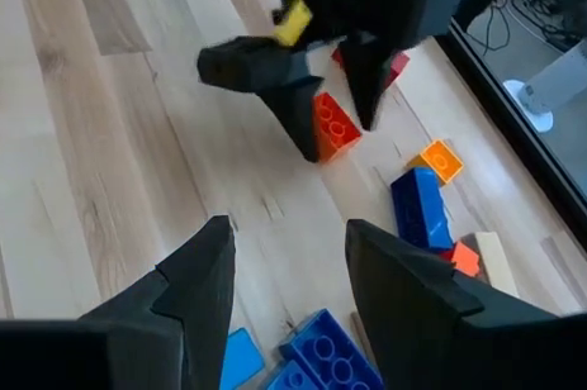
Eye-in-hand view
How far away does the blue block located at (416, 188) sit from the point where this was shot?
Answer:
The blue block located at (416, 188) sits about 310 millimeters away.
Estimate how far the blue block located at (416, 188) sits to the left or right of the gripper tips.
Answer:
111 millimeters to the right or so.
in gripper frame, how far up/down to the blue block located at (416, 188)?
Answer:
The gripper's vertical error to the blue block located at (416, 188), expressed in its own frame, is 71 millimeters down.
